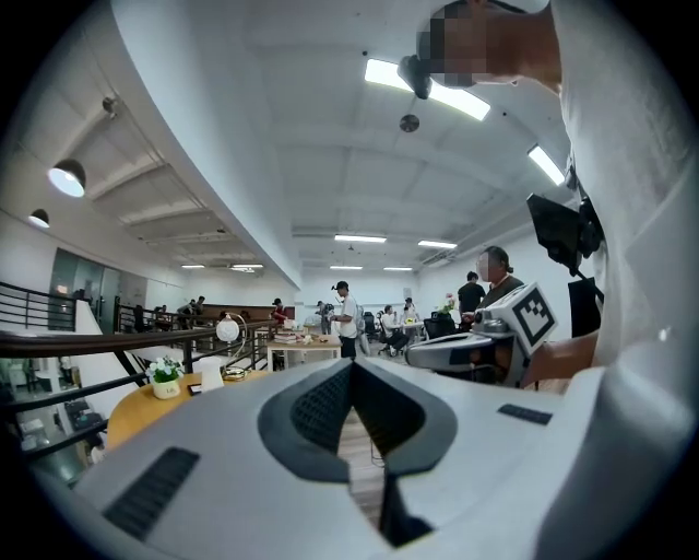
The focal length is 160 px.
Input: point (449, 255) vs the vase at (210, 375), which is further away
Output: Point (449, 255).
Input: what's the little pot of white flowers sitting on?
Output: it's sitting on the yellowish wooden table by the railing.
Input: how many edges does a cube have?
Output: 12 edges
Input: How much deeper does point (446, 170) sit in the image than point (258, 188)?
Output: 0.55 m.
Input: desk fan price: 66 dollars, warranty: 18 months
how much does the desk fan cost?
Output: the desk fan costs 66 dollars.
Input: What is the distance between point (318, 143) and the vase at (210, 375), measured point to point?
Output: 2.97 m.
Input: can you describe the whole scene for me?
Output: it's a wide fisheye view of a big, open indoor space with white walls and a high white ceiling. several people are standing or sitting around tables in the background, and someone is very close on the right. a dark gripper is at the front, with a railing and a small table with flowers on the left.
Input: Of point (318, 143) and point (352, 160), is the latter farther from the camera?
Output: Yes.
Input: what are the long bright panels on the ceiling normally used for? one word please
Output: lighting
